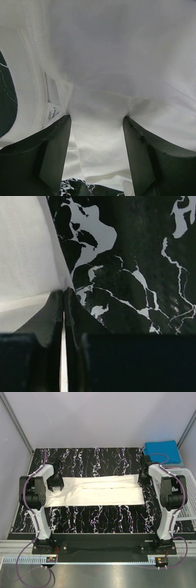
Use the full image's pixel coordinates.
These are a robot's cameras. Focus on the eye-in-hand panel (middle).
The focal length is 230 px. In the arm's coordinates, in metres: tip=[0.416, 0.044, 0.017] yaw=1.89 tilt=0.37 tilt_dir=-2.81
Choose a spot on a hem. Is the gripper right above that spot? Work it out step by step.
Hem: at (29, 224)
Where the gripper would land: (63, 291)
Offset right in the image ≈ -0.018 m
Offset up in the image ≈ 0.044 m
Image right, in the arm's axes = (cos(yaw), sin(yaw)) = (cos(1.89), sin(1.89)) = (-0.314, 0.949)
Image up, in the arm's axes = (-sin(yaw), cos(yaw)) = (-0.949, -0.314)
Move = offset right · image right + offset up · image up = -0.018 · (-0.314, 0.949) + 0.044 · (-0.949, -0.314) = (-0.036, -0.031) m
New position = tip + move = (0.416, 0.044) + (-0.036, -0.031) = (0.380, 0.013) m
Length of the move = √((-0.036)² + (-0.031)²) = 0.048 m
Lined up (within 0.02 m)? 0.048 ≥ 0.02, so no
